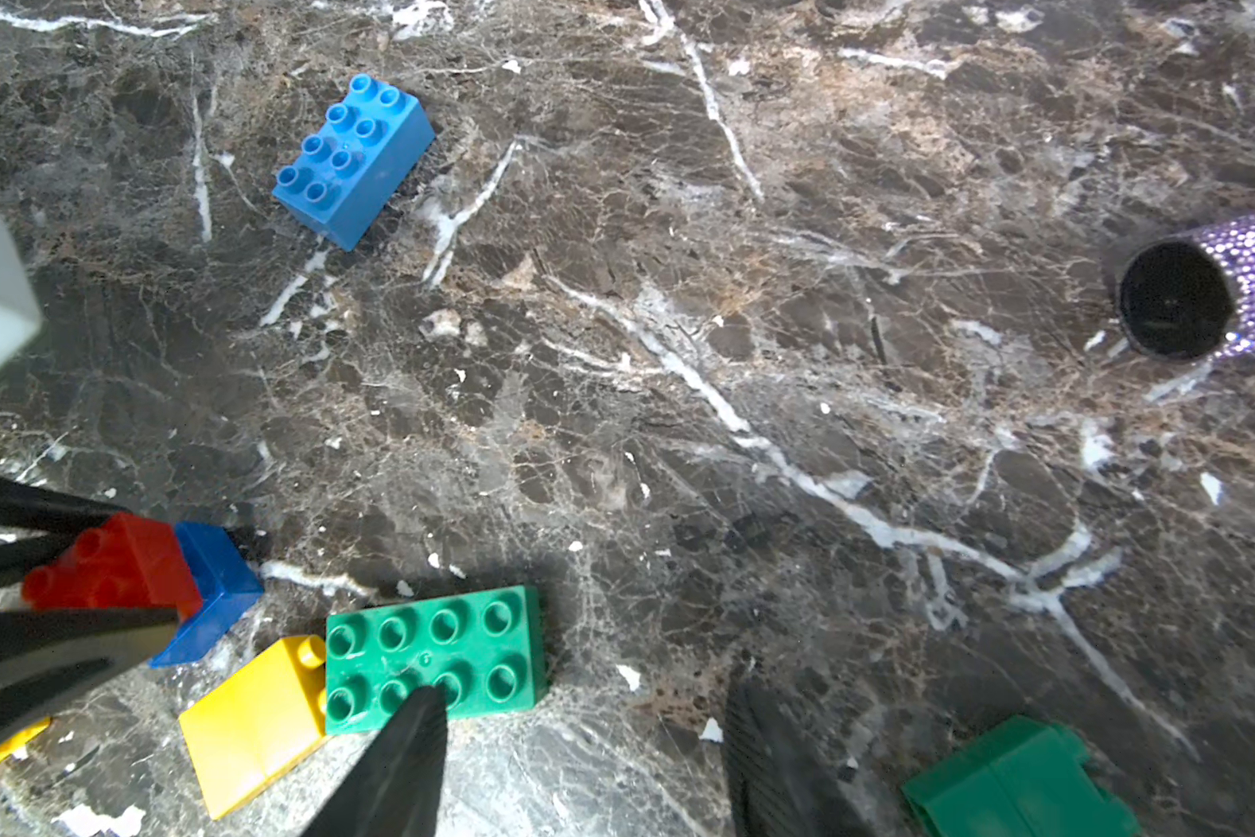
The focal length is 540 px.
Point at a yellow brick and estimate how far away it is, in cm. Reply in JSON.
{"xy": [253, 726], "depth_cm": 16.6}
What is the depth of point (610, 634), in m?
0.17
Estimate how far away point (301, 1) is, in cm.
28.1
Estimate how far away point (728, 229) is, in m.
0.21
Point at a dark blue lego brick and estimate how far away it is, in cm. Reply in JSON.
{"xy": [227, 581], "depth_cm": 18.0}
